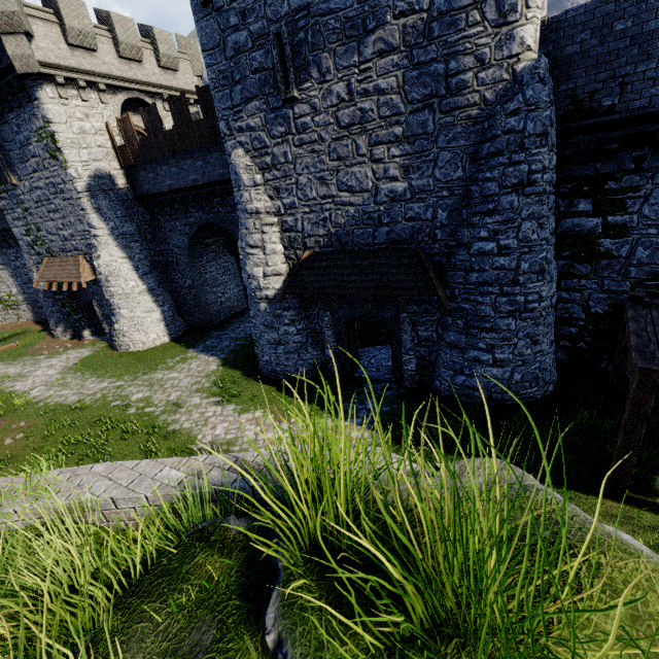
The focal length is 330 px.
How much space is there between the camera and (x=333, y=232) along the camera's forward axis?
11625 mm

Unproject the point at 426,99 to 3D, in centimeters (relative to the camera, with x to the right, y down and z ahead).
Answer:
(260, -614, 879)

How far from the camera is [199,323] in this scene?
22469 millimetres

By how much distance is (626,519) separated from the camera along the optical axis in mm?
6699

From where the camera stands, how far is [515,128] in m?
8.03

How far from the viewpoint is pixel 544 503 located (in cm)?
125

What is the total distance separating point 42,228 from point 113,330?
25.0 feet

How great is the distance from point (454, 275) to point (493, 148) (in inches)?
135

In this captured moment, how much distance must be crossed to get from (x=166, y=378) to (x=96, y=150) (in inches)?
499

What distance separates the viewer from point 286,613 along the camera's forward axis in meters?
1.51

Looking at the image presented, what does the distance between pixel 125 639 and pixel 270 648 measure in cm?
106

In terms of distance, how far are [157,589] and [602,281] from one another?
1281 cm

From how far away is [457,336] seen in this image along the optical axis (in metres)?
10.7

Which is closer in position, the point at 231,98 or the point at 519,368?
the point at 519,368

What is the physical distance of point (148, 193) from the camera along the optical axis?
1866 cm

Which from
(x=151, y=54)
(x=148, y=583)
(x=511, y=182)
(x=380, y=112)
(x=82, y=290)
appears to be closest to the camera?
(x=148, y=583)

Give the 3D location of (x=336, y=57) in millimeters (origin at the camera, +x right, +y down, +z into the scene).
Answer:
(189, -7704, 9320)

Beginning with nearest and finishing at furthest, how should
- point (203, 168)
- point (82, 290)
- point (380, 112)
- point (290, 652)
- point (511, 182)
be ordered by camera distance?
point (290, 652) < point (511, 182) < point (380, 112) < point (203, 168) < point (82, 290)

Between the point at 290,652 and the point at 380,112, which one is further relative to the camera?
the point at 380,112

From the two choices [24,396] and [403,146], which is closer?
[403,146]

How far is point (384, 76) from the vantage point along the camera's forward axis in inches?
354

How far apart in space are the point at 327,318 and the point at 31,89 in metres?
17.7

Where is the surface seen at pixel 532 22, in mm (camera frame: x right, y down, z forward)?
(4569, -6905, 7402)
